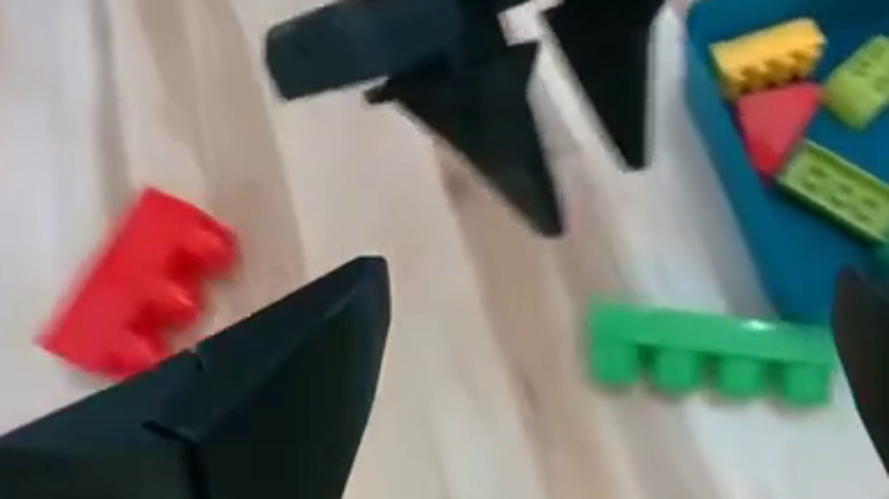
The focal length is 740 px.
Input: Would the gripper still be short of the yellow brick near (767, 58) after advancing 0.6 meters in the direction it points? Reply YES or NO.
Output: NO
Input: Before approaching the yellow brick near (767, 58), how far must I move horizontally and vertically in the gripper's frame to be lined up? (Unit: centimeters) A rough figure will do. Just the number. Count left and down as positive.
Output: -12, 4
